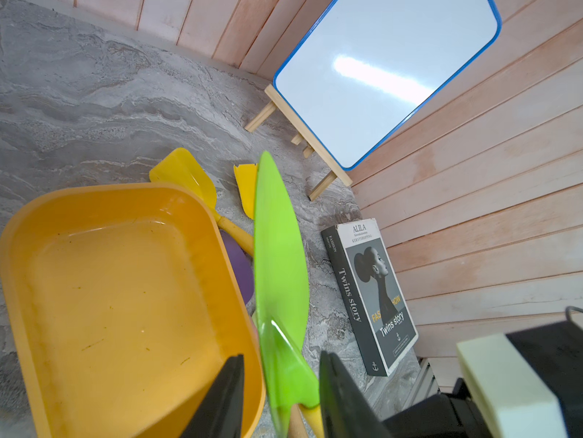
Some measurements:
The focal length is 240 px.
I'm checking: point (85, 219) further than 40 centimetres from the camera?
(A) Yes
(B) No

B

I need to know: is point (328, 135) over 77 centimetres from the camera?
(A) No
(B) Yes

A

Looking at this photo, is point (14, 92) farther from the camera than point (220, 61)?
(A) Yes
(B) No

B

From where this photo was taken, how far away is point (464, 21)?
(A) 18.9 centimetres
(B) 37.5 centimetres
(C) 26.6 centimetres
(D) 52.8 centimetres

B

